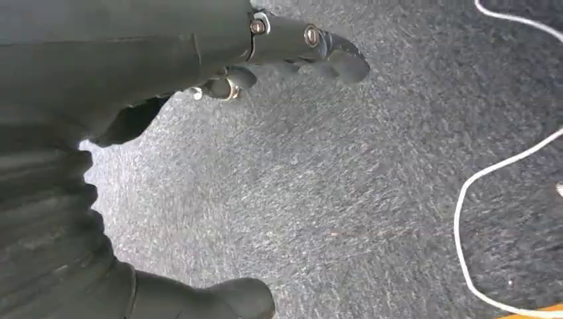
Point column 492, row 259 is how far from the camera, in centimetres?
43.7 cm
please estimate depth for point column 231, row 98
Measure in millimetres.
854 mm
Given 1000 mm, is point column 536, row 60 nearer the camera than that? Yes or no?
yes
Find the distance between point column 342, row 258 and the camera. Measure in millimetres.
572 mm
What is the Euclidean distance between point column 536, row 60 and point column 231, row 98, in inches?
27.5 in
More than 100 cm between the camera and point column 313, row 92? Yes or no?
no
